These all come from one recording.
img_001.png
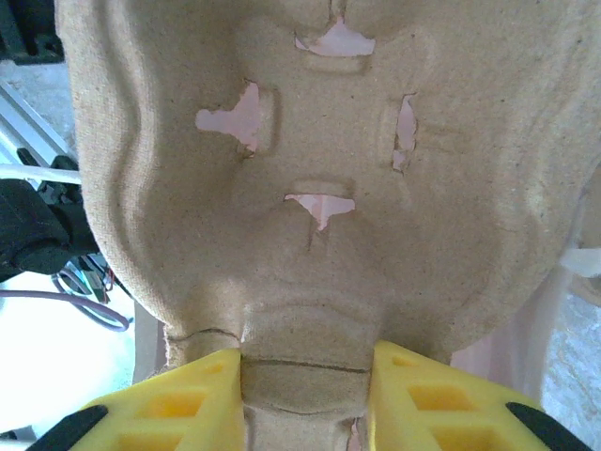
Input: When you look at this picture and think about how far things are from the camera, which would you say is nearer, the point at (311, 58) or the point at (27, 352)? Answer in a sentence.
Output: Weighing the point at (311, 58) against the point at (27, 352) for camera distance, the nearer is the point at (311, 58).
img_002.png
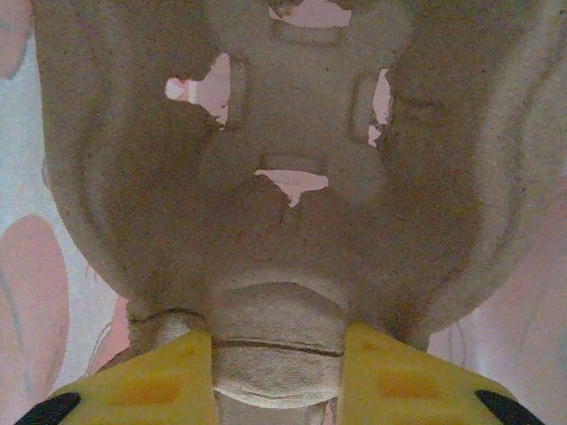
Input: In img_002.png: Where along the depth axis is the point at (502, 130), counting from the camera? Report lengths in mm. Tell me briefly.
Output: The point at (502, 130) sits 76 millimeters from the camera.
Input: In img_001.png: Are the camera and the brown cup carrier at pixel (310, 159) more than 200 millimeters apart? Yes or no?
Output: no
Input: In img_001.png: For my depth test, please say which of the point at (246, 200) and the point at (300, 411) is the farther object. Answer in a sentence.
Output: Of the point at (246, 200) and the point at (300, 411), the one sitting further away is the point at (246, 200).
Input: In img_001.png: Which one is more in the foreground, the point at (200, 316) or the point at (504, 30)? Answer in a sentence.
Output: Between the point at (200, 316) and the point at (504, 30), the one more in the foreground is the point at (504, 30).
